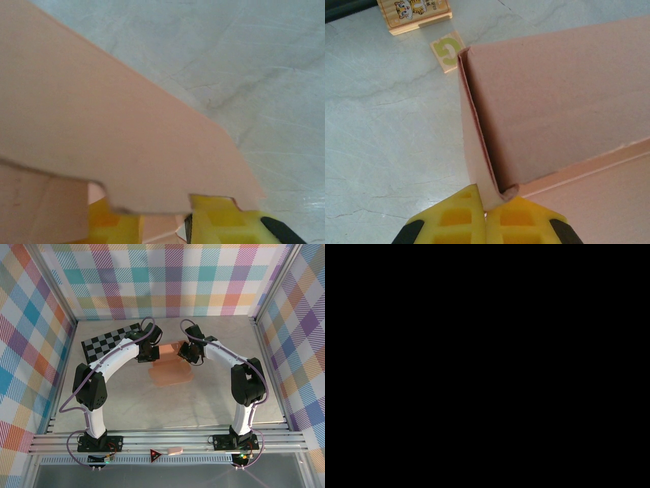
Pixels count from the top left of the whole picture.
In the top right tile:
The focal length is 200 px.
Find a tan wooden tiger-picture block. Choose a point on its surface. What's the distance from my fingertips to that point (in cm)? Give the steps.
Where the fingertips would meet: pixel (486, 198), depth ≈ 9.3 cm
Tan wooden tiger-picture block: pixel (416, 13), depth ≈ 17.9 cm
Ahead = object depth - fingertip depth = 17.9 - 9.3 = 8.6 cm
Right of the fingertips ≈ -6.2 cm
Down from the fingertips ≈ -13.4 cm
Total distance = sqrt(ahead^2 + right^2 + down^2) = sqrt(8.6^2 + (-6.2)^2 + (-13.4)^2) = 17.1 cm
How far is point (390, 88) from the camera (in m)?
0.198
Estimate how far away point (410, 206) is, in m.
0.216
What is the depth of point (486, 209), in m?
0.070
